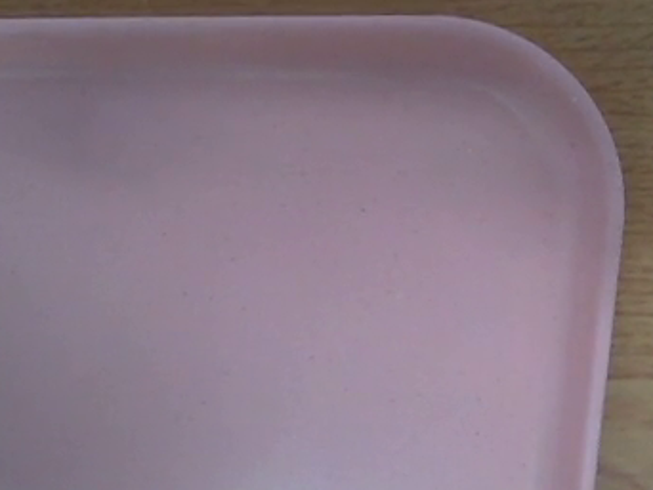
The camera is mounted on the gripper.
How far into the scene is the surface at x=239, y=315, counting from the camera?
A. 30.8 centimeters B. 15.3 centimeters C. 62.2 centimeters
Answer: B.
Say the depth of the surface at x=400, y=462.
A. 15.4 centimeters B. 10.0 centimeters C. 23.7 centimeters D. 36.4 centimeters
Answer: A.
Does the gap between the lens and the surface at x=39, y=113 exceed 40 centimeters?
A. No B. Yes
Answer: A.
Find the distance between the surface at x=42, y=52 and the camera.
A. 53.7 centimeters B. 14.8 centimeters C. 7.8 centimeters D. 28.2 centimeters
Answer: B.
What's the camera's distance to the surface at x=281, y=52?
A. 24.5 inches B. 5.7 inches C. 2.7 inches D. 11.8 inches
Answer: B.
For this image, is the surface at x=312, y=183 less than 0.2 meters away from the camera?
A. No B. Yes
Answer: B.
